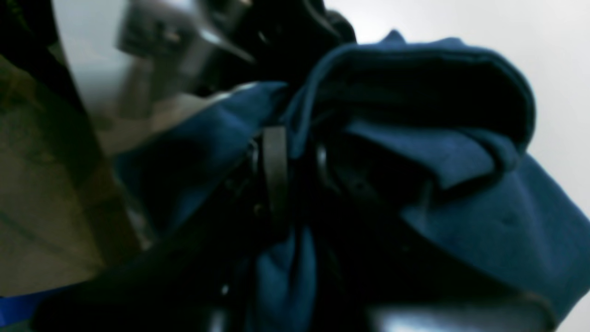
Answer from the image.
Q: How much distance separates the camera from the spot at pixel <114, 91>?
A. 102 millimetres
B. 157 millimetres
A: B.
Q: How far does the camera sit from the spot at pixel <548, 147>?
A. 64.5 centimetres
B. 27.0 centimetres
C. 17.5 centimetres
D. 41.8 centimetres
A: C.
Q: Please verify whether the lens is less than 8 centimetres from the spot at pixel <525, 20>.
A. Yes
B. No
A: B.
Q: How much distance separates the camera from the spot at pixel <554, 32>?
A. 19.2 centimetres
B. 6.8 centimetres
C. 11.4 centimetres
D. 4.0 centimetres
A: A.
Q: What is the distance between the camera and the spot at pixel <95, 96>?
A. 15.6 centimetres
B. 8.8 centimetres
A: A.
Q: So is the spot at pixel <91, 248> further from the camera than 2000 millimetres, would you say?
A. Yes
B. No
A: B.
